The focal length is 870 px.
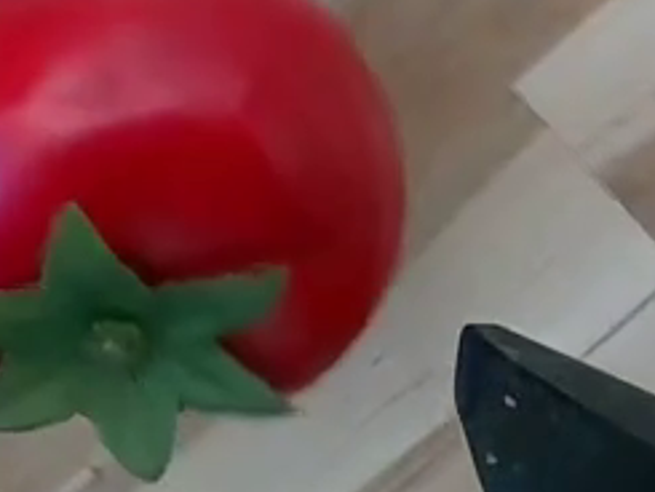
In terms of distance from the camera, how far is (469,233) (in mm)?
169

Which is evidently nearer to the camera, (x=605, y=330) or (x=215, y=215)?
(x=215, y=215)

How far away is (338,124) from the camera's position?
0.356ft

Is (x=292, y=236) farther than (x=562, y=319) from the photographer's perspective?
No

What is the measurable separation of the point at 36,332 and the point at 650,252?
4.68 inches

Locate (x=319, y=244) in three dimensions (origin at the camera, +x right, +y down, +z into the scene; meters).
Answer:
(-0.001, 0.000, 0.108)

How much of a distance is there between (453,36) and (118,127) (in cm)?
7.6

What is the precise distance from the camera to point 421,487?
0.616 feet

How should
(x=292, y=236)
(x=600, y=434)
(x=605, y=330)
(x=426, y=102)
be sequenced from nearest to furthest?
(x=600, y=434)
(x=292, y=236)
(x=426, y=102)
(x=605, y=330)

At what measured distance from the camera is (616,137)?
0.544 ft

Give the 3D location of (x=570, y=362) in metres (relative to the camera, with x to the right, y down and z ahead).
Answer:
(0.025, 0.012, 0.100)

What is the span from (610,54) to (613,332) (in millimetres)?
54

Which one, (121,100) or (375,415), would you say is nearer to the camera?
(121,100)

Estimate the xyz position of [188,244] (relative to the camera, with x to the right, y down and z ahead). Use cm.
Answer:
(-1.7, 0.0, 10.2)

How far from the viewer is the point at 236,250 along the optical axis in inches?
4.07

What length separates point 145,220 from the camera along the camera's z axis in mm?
100

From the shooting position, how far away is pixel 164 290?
0.103 metres

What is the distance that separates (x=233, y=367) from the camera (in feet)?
0.358

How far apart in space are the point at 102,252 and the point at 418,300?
0.085 metres

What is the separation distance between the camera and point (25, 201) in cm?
9.8

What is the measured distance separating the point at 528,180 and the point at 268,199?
77mm

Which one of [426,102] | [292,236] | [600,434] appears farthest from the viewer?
[426,102]
